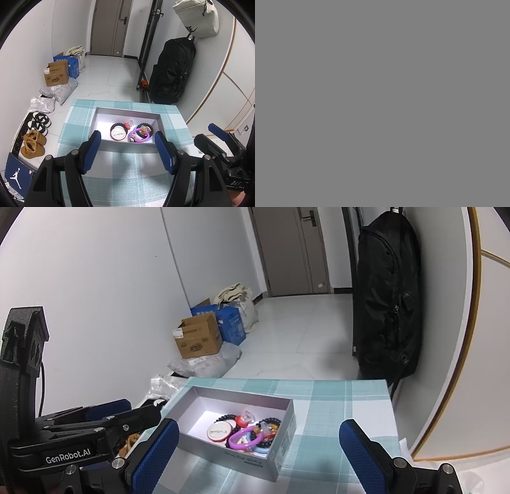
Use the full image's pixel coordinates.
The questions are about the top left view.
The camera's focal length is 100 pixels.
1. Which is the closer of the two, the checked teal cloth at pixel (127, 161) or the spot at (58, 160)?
spot at (58, 160)
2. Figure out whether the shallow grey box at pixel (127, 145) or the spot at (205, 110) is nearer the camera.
shallow grey box at pixel (127, 145)
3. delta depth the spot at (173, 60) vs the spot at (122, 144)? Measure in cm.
22.1
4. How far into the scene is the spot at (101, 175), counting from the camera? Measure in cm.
18.1
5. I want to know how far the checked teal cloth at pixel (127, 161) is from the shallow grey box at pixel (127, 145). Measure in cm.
5.5
